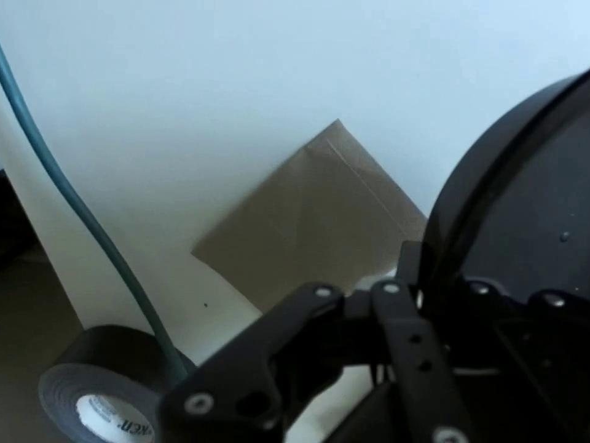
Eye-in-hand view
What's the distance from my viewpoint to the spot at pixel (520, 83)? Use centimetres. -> Maybe 22.5 cm.
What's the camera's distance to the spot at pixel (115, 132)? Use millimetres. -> The camera is 316 mm from the spot at pixel (115, 132).
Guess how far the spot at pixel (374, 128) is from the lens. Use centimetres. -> I'd estimate 26.0 cm.
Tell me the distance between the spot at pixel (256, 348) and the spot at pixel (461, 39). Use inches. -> Around 7.6 in.
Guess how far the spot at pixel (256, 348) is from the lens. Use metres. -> Around 0.103 m.
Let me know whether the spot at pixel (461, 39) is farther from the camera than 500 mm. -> No
